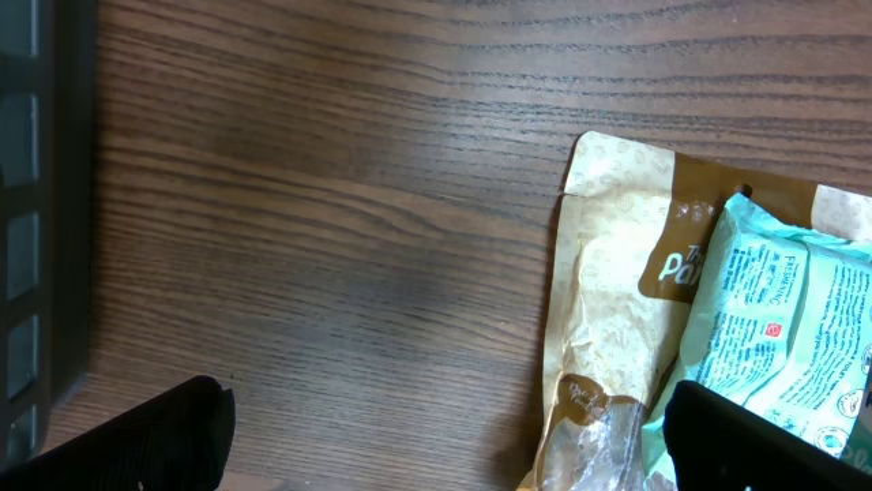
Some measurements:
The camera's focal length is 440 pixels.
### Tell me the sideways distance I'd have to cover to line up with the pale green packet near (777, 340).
5.4 inches right.

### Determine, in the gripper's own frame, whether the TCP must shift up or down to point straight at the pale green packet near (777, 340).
Down.

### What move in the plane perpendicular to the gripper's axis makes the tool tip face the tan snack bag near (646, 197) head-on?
3.5 inches right and 0.3 inches up.

